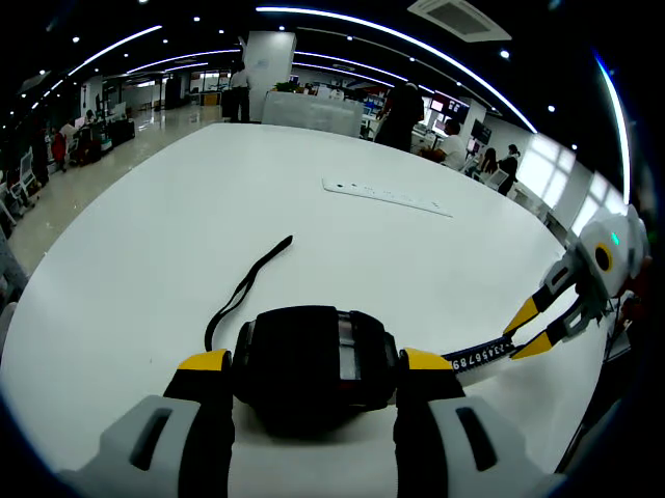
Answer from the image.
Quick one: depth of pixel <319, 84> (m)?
approximately 4.790 m
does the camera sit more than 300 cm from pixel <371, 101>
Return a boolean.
true
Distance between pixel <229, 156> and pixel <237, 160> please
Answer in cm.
approximately 4.0 cm
